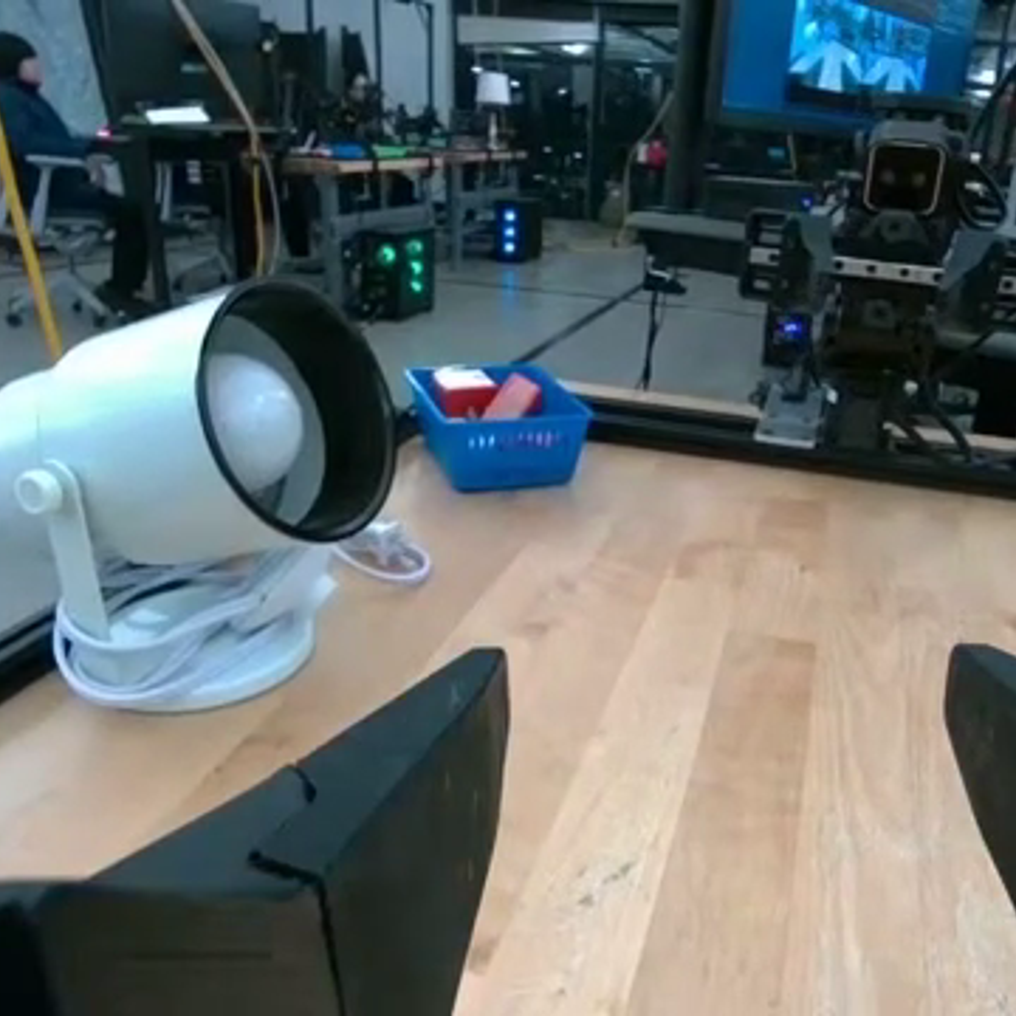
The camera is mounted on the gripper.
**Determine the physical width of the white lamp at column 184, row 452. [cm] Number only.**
14.7

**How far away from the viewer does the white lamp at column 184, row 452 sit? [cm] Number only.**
32.9

